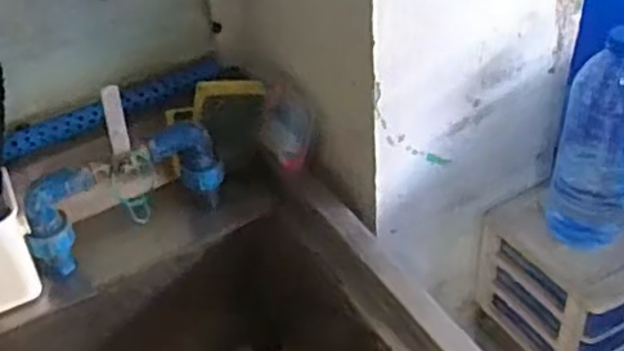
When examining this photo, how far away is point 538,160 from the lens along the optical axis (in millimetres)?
868

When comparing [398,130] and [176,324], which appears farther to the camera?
[176,324]

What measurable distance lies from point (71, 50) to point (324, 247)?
33.6 cm

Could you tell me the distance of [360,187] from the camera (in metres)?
0.764

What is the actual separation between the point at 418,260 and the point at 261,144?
210mm

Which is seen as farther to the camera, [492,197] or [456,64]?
[492,197]

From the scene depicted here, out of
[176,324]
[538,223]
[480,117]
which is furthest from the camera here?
[176,324]

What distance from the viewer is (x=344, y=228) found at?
0.731 m

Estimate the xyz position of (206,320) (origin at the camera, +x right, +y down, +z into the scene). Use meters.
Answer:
(-0.135, 0.185, 0.973)

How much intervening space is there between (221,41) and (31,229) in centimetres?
29.9

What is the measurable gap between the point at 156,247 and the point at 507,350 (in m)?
0.451

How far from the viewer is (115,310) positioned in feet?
2.495

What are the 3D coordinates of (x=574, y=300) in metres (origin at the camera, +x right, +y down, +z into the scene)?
(0.269, 0.127, 0.800)

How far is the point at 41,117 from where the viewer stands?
784mm

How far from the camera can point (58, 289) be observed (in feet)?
2.486

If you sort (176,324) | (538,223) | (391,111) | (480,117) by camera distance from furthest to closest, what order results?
(176,324), (538,223), (480,117), (391,111)

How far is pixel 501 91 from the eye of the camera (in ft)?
2.501

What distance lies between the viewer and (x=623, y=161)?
75.9 cm

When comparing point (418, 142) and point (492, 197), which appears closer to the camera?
point (418, 142)

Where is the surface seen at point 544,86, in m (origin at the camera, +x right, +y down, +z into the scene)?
(0.243, -0.094, 0.797)

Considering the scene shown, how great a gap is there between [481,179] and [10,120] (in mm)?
499

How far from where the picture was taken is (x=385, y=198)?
0.756m

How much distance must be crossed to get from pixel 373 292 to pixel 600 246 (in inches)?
10.88
